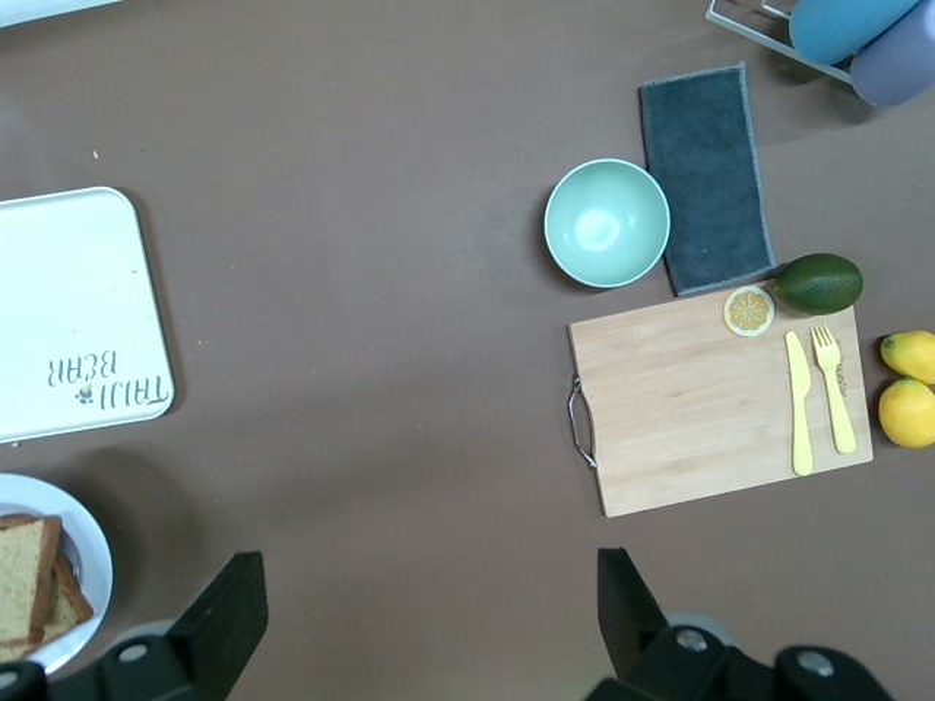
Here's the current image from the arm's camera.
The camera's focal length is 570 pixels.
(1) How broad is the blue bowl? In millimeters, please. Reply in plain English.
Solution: About 131 mm across.
